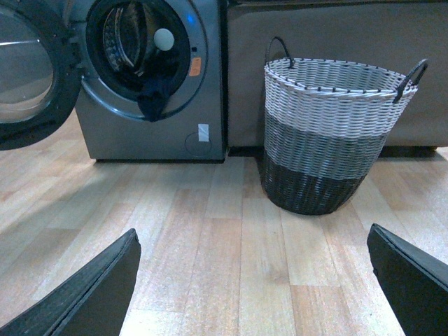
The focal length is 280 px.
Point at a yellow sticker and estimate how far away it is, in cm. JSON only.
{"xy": [197, 63], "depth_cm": 99.7}
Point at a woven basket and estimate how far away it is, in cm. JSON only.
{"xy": [333, 111], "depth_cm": 72.3}
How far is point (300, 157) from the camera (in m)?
0.82
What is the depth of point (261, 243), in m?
0.84
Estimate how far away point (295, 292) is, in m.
0.69
